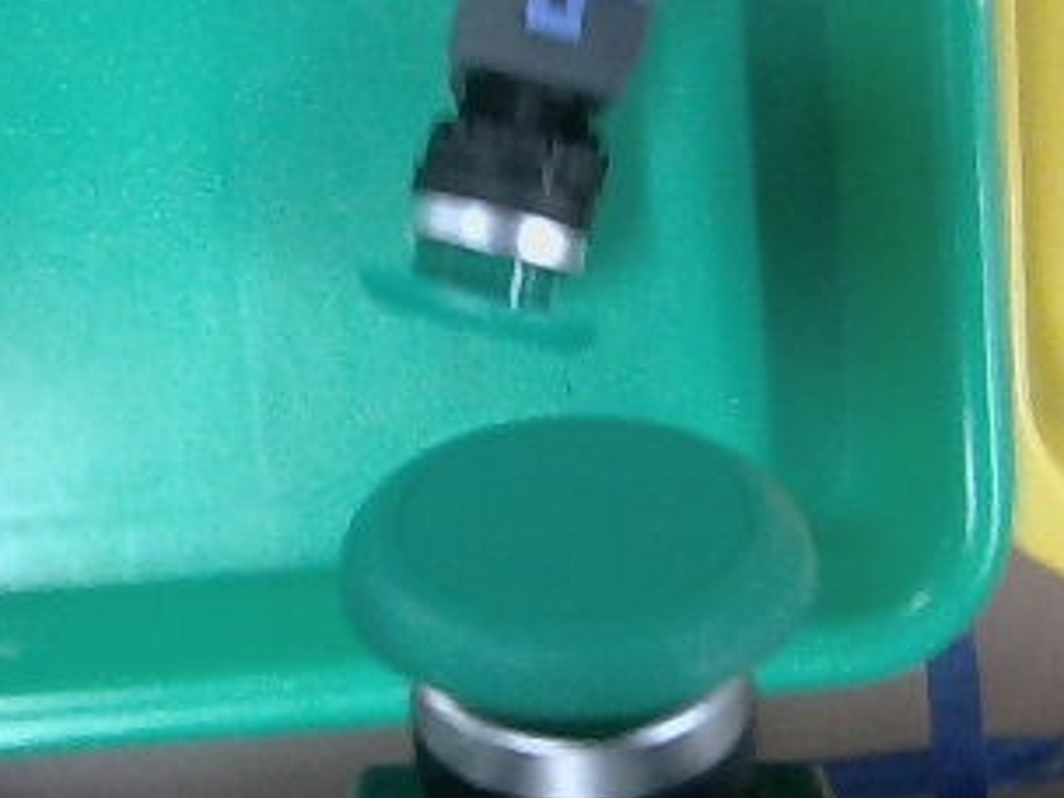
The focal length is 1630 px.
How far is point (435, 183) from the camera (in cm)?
28.7
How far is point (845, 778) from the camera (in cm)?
31.4
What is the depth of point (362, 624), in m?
0.140
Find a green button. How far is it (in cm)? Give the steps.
Location: (572, 575)
Opposite edges: (344, 575), (813, 575)
Span in the image = 813 - 344 = 469 px
Physical span ≈ 4.0 cm
Depth = focal length * physical span / span in the image = 1630 * 4.0 / 469 = 13.9 cm
